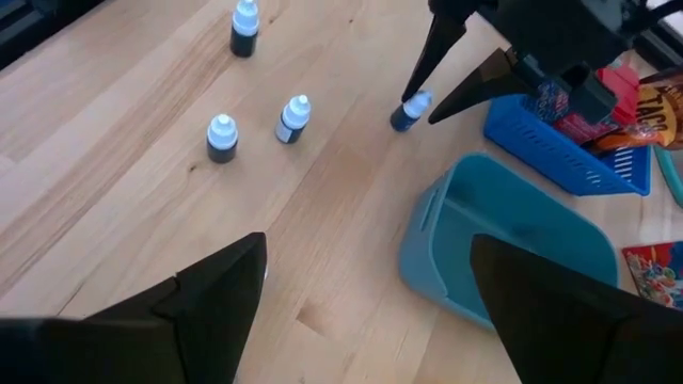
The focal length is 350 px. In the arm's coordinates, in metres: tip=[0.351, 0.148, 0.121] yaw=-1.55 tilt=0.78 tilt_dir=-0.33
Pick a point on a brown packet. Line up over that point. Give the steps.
Brown packet: at (657, 128)
Where the gripper would land: (288, 286)
Gap right in the picture ≈ 0.308 m
Gap up in the picture ≈ 0.138 m
Picture right, in the arm's axes = (cos(yaw), sin(yaw)) = (cos(-1.55), sin(-1.55)) = (0.021, -1.000)
Picture up, in the arm's axes = (-sin(yaw), cos(yaw)) = (1.000, 0.021)
Move = gap right · picture right + gap up · picture up = 0.308 · (0.021, -1.000) + 0.138 · (1.000, 0.021) = (0.144, -0.305) m
Goal = tip + move = (0.351, 0.148) + (0.144, -0.305) = (0.495, -0.157) m
Distance to move = √(0.144² + (-0.305)²) = 0.337 m
Already lined up (within 0.02 m)? 0.337 ≥ 0.02, so no
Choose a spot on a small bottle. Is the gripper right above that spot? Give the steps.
Small bottle: at (295, 115)
Where the gripper would land: (288, 286)
Gap right in the picture ≈ -0.010 m (measured in the arm's xy plane; from this camera angle, the point appears right of the landing spot)
Gap up in the picture ≈ 0.104 m
Picture right, in the arm's axes = (cos(yaw), sin(yaw)) = (cos(-1.55), sin(-1.55)) = (0.021, -1.000)
Picture up, in the arm's axes = (-sin(yaw), cos(yaw)) = (1.000, 0.021)
Move = gap right · picture right + gap up · picture up = -0.010 · (0.021, -1.000) + 0.104 · (1.000, 0.021) = (0.104, 0.012) m
Goal = tip + move = (0.351, 0.148) + (0.104, 0.012) = (0.455, 0.160) m
Distance to move = √(0.104² + 0.012²) = 0.105 m
Lined up (within 0.02 m)? 0.105 ≥ 0.02, so no
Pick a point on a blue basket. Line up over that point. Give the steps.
Blue basket: at (589, 175)
Where the gripper would land: (288, 286)
Gap right in the picture ≈ 0.258 m
Gap up in the picture ≈ 0.100 m
Picture right, in the arm's axes = (cos(yaw), sin(yaw)) = (cos(-1.55), sin(-1.55)) = (0.021, -1.000)
Picture up, in the arm's axes = (-sin(yaw), cos(yaw)) = (1.000, 0.021)
Move = gap right · picture right + gap up · picture up = 0.258 · (0.021, -1.000) + 0.100 · (1.000, 0.021) = (0.105, -0.256) m
Goal = tip + move = (0.351, 0.148) + (0.105, -0.256) = (0.456, -0.108) m
Distance to move = √(0.105² + (-0.256)²) = 0.277 m
Already lined up (within 0.02 m)? 0.277 ≥ 0.02, so no
